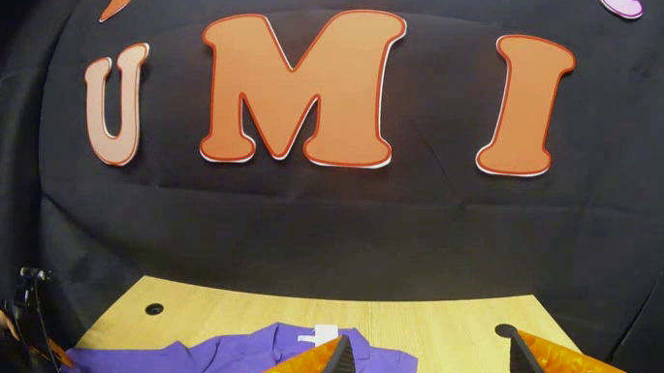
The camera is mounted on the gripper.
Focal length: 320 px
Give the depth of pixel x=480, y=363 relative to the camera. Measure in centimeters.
~44.7 centimeters
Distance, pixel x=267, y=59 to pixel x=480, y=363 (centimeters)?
~72.4 centimeters
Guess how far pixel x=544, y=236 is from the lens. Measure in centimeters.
~55.9 centimeters
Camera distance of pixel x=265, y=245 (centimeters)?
~65.2 centimeters
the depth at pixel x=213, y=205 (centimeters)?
~62.0 centimeters
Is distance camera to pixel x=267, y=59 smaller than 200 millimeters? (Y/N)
N
